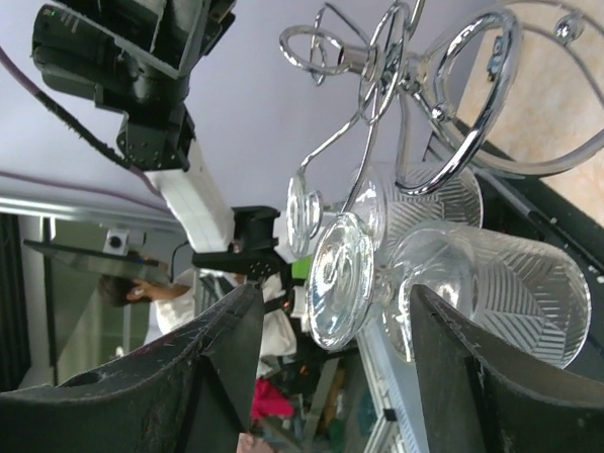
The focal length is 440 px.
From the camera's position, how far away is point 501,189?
61.0cm

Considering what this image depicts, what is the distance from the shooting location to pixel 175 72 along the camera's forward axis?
12.09 inches

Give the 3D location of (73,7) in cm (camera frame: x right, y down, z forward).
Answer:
(-14.5, -14.0, 29.3)

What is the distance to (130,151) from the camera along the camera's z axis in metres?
0.451

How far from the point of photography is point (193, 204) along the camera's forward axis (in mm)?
553

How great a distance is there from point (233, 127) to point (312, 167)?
0.547 ft

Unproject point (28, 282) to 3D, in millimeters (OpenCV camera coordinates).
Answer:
(-2260, 468, 3859)

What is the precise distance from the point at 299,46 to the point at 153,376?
0.768 meters

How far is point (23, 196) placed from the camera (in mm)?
861

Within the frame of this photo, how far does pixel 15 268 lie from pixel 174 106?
154.06 inches

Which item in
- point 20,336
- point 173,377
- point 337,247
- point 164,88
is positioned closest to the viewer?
point 173,377

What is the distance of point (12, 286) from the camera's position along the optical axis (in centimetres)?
367.2

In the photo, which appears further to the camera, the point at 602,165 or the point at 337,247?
the point at 602,165

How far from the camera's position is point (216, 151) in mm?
837

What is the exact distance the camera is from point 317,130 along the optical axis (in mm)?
836

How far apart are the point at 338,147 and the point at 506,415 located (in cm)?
81.6

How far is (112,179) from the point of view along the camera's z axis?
858 millimetres

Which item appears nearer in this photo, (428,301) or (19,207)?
(428,301)

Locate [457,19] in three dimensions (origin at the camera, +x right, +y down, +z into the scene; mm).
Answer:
(278, -369, 751)

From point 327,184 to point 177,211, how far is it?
0.390m

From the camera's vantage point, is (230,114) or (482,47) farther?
(230,114)

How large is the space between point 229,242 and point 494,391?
58.6 cm

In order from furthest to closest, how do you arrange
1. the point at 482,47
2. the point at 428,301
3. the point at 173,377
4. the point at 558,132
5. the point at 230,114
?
the point at 230,114, the point at 482,47, the point at 558,132, the point at 428,301, the point at 173,377
